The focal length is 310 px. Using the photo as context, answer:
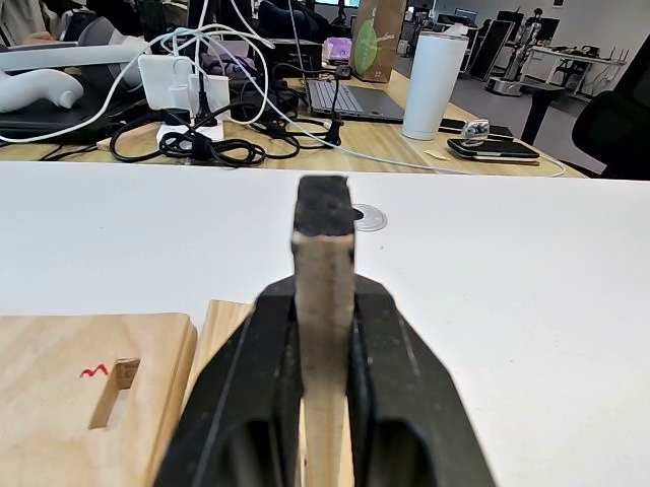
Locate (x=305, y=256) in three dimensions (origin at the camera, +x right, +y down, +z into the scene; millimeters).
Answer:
(-4, -1, 64)

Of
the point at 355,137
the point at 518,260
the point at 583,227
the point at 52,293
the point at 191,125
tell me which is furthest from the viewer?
the point at 355,137

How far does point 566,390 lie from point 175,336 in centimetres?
25.4

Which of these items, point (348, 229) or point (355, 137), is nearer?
point (348, 229)

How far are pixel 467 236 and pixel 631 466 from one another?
8.81 inches

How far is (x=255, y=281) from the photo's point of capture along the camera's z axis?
258 millimetres

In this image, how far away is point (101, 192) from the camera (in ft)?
1.119

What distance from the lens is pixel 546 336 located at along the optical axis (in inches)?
9.49

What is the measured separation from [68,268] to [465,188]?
46.2cm

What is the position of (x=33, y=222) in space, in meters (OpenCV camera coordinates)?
(-0.274, -0.036, 0.289)

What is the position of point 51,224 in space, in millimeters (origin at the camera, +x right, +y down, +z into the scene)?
(-257, -35, 291)

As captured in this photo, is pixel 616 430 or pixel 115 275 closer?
pixel 616 430

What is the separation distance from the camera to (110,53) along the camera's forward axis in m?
0.519

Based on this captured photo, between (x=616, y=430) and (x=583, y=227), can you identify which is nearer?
(x=616, y=430)

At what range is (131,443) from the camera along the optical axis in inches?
5.41

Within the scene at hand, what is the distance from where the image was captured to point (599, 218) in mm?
403

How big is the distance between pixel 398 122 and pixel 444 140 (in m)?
0.127

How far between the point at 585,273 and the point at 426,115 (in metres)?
0.425

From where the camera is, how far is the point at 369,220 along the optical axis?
0.349 m

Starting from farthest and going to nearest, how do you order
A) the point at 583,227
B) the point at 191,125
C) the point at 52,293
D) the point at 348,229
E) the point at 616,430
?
1. the point at 191,125
2. the point at 583,227
3. the point at 52,293
4. the point at 616,430
5. the point at 348,229

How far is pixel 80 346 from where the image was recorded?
0.171m

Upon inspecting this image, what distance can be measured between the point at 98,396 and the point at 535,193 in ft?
1.757

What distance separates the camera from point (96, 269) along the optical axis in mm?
252
